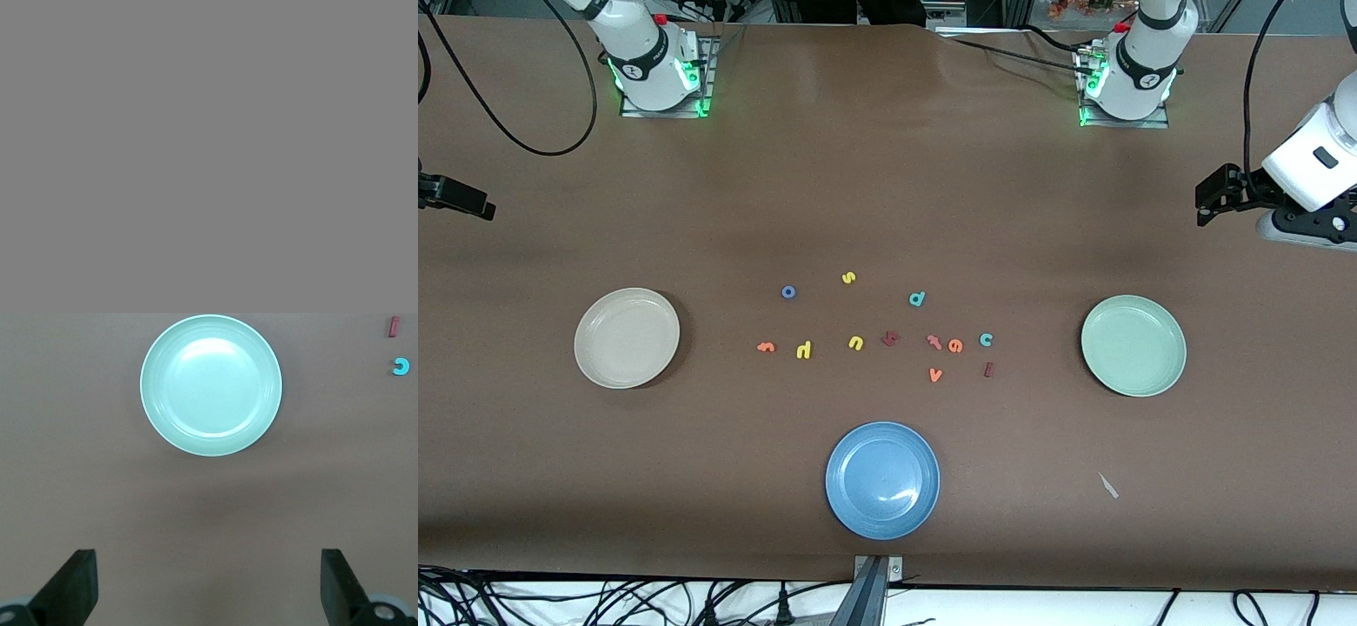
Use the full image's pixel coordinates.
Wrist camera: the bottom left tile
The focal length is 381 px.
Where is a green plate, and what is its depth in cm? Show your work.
Location: (210, 384)
Endpoints: (140, 386), (282, 386)
Apparent size = 282 - 140 = 142 px
True size ≈ 19.8 cm
Distance = focal length × true size / apparent size = 381 × 19.8 / 142 = 53.1 cm
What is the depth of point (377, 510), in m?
0.578
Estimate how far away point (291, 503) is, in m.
0.577
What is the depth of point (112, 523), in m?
0.583
